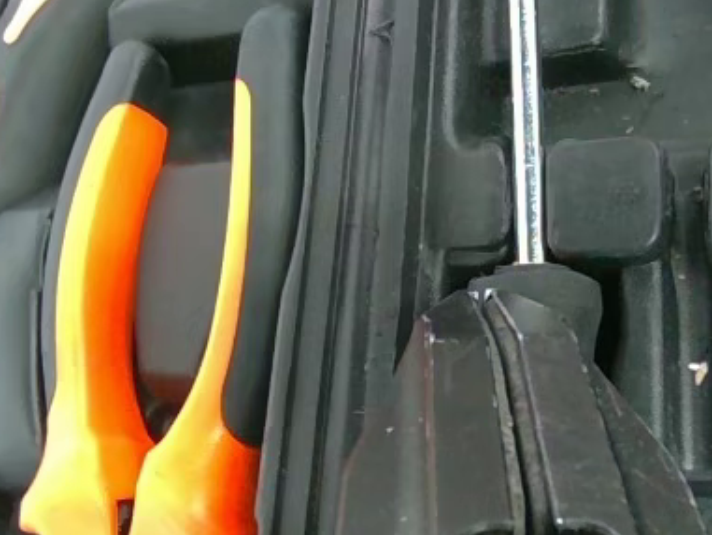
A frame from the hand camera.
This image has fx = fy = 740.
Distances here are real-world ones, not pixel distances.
- What is the distance between point (294, 266) and point (120, 118), measured point to point?
- 0.056 m
- I want to know how far point (660, 186) is from the camera.
- 0.102 m
- Find the depth of point (294, 266).
- 0.118 m
